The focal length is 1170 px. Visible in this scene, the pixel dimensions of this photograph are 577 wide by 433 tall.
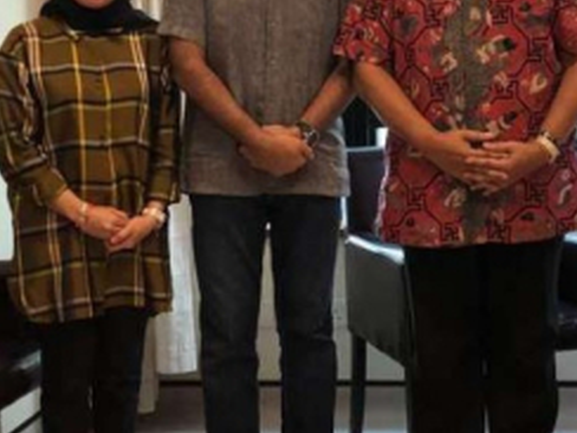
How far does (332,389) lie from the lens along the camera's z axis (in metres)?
2.59

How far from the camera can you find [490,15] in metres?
2.26

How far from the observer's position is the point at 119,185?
242cm

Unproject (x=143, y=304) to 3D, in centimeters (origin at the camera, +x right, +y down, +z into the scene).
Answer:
(-29, 17, 246)

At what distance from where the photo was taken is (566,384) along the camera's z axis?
3.55 meters

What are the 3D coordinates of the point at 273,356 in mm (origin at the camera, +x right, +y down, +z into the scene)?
(-41, 428, 3689)

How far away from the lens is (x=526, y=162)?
221 centimetres

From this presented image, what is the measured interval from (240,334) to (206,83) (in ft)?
1.75

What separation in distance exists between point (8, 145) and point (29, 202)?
120 mm

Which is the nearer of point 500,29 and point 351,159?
point 500,29

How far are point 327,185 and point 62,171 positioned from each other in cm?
53

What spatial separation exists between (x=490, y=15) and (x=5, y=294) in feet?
4.32

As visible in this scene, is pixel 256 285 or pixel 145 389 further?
pixel 145 389

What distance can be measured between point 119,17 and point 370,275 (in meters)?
0.94

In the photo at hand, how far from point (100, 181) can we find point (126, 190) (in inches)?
2.2

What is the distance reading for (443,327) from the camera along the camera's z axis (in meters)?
2.42

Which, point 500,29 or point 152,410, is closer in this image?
point 500,29

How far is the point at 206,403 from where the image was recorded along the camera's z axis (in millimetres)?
2566

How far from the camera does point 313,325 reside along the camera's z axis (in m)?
2.54

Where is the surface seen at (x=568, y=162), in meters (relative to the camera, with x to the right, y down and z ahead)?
(0.57, -0.11, 2.33)

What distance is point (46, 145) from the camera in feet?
7.89
